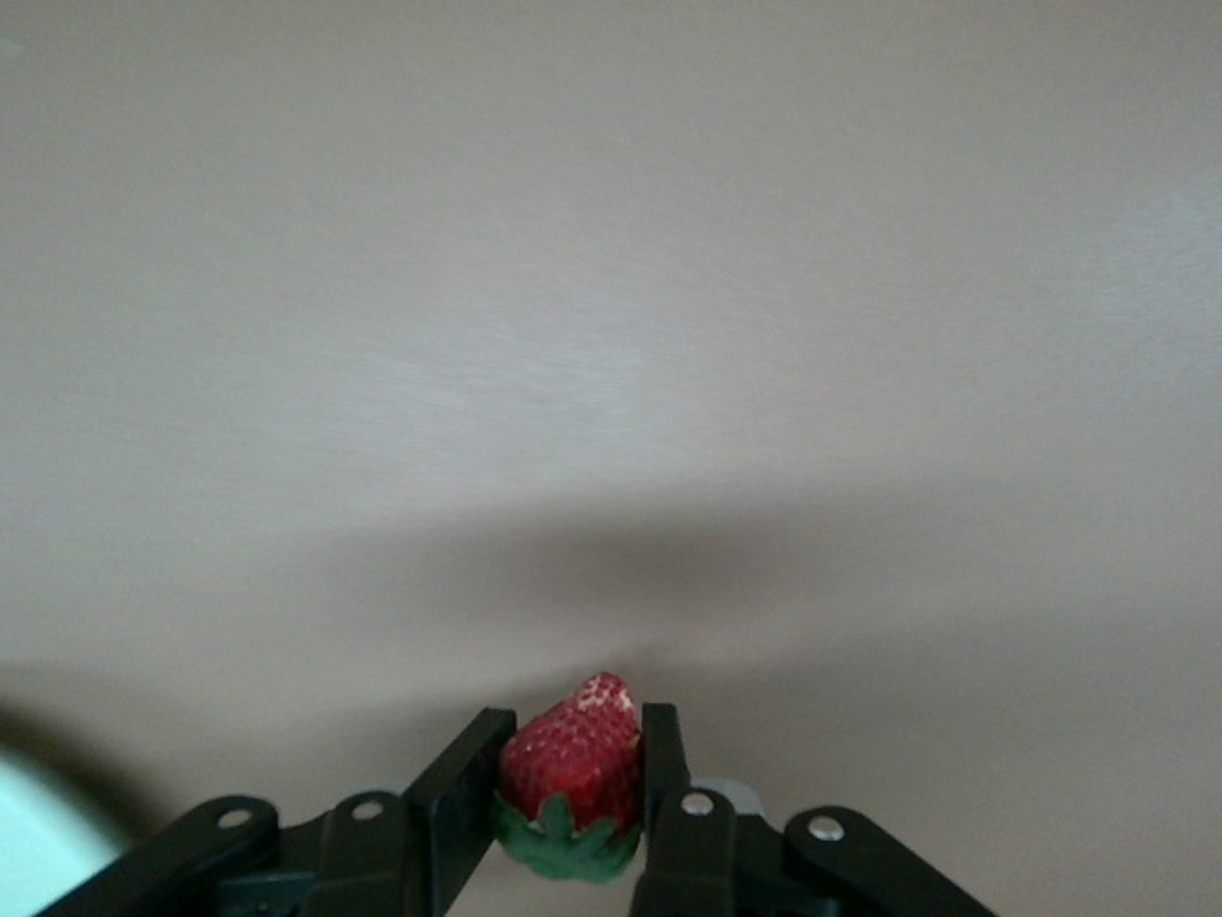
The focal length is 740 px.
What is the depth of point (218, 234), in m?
0.202
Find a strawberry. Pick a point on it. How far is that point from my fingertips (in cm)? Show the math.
Where the fingertips would meet: pixel (570, 746), depth ≈ 16.4 cm
Strawberry: pixel (571, 761), depth ≈ 13.7 cm
Forward = object depth − fingertip depth = 13.7 − 16.4 = -2.7 cm
Right of the fingertips ≈ 0.2 cm
Down from the fingertips ≈ -0.8 cm
Straight-line distance = √(forward² + right² + down²) = √((-2.7)² + 0.2² + (-0.8)²) = 2.8 cm
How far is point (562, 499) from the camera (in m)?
0.205
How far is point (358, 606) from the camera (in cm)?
20.3
